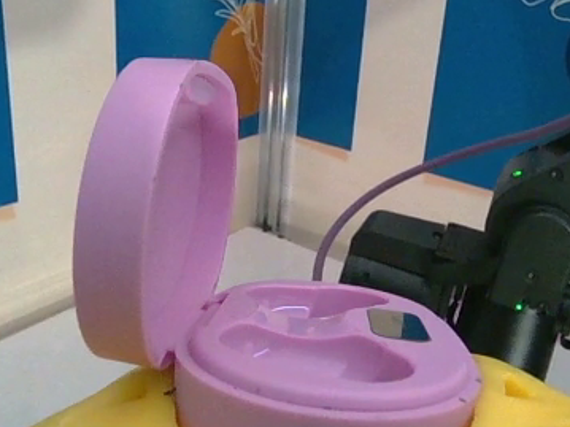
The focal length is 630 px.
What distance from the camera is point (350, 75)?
33.31 inches

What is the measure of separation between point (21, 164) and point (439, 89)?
0.490m

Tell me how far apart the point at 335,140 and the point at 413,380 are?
0.829 meters

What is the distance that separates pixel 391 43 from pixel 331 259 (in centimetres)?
29.7

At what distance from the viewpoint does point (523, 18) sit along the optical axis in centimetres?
68.3

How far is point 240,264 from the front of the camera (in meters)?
0.824

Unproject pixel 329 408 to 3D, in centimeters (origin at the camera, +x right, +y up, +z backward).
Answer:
(0.5, -2.1, -6.9)

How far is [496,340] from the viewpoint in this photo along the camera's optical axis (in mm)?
339

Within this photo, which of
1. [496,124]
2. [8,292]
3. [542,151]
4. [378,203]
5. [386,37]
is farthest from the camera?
[378,203]

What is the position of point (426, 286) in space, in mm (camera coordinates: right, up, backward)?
(79, -40, -347)

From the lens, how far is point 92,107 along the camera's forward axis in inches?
26.89

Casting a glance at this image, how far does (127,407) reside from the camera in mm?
79

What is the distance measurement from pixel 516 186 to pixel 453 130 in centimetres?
48.8

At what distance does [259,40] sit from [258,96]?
8.0cm

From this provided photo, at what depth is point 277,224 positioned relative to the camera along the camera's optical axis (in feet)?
3.216

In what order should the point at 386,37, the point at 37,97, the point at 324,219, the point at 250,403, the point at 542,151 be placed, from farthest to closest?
the point at 324,219, the point at 386,37, the point at 37,97, the point at 542,151, the point at 250,403

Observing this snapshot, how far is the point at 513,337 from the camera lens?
0.336m

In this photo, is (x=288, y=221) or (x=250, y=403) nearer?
(x=250, y=403)

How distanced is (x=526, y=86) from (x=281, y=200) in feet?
1.347

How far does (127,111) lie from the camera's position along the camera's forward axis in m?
0.077

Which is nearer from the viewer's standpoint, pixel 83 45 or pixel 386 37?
pixel 83 45

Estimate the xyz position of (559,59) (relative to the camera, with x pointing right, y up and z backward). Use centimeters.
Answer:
(30.8, 17.2, -67.1)

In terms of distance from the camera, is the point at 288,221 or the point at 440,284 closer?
the point at 440,284
